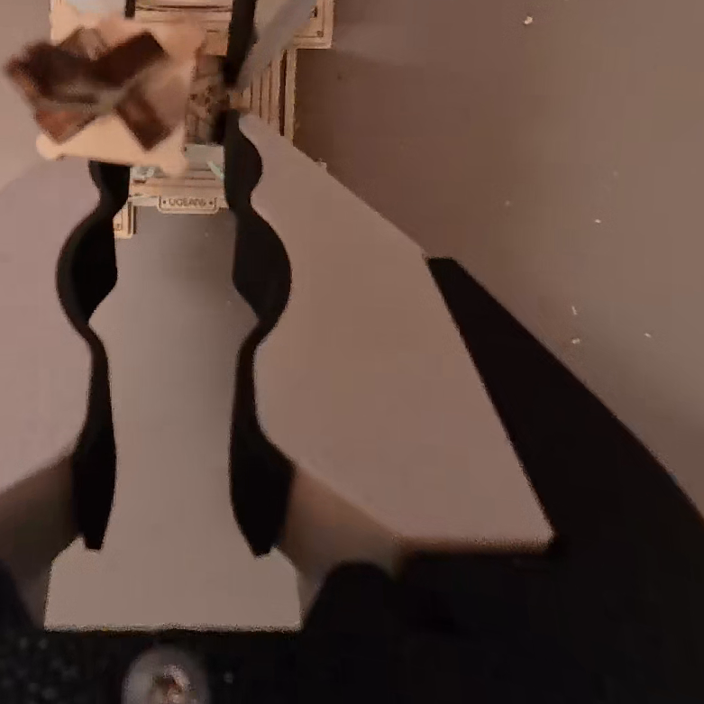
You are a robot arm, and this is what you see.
Do you think the surface at (381, 43) or the surface at (451, 472) is closer to the camera? -> the surface at (451, 472)
What distance separates the surface at (44, 22) from the camera (centimeters)? -> 18.8 cm
If I'm looking through this camera, how far away is the surface at (481, 493) (centimeters)? -> 7.7 cm
Tell me the distance from the viewpoint to the surface at (309, 663). In centimeters, please. -> 5.8 cm
